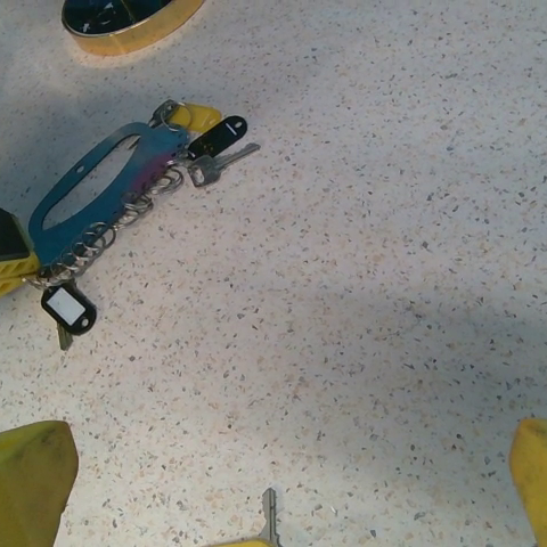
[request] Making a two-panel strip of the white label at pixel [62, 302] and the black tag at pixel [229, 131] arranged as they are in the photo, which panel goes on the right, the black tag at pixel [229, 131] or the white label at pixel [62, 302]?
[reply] The black tag
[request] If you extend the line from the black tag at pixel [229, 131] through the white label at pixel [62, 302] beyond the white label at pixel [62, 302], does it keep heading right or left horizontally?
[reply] Left
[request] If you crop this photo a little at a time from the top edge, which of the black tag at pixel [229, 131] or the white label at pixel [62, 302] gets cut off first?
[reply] The black tag
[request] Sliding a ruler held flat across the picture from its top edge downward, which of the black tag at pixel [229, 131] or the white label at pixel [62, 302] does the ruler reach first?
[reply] The black tag
